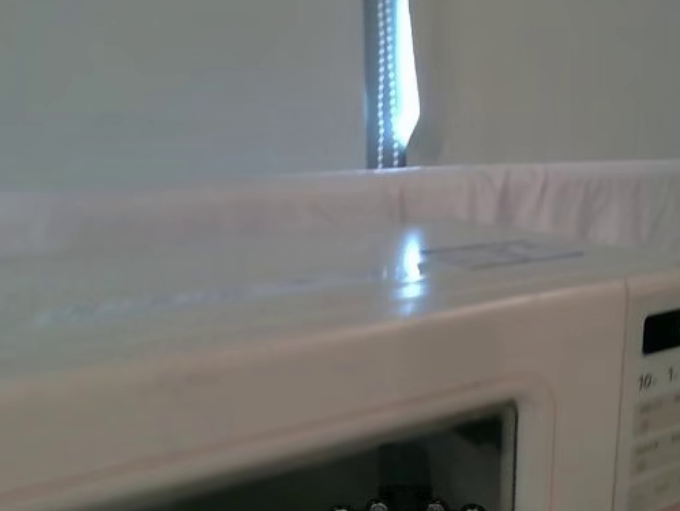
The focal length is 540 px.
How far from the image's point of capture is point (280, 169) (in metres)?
0.791

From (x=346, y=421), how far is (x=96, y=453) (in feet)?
0.316

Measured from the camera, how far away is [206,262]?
385mm

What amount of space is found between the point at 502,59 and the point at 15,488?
889 millimetres

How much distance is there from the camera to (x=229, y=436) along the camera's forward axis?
0.211 metres

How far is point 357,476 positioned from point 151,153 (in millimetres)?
597

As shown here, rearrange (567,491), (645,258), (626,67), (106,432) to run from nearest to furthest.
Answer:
(106,432) → (567,491) → (645,258) → (626,67)

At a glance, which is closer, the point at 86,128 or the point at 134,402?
the point at 134,402

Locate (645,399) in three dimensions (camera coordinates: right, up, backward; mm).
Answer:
(177, -84, -301)

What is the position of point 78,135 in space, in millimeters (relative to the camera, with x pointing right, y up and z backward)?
(-327, 150, -694)

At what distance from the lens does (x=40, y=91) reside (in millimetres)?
675

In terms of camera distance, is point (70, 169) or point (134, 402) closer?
point (134, 402)

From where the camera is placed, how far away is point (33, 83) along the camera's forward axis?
2.204 ft

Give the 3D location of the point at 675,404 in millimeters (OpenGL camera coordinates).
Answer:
(203, -90, -313)

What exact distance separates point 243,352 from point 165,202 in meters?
0.335

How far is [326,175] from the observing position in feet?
1.906

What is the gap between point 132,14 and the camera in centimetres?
70.0

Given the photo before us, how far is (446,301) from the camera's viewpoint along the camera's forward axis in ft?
0.845

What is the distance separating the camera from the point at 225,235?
526 mm

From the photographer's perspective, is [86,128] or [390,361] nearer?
[390,361]

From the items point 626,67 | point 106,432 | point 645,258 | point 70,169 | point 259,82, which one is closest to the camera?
point 106,432

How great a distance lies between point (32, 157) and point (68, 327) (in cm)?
53.1

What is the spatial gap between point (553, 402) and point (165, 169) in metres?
0.607
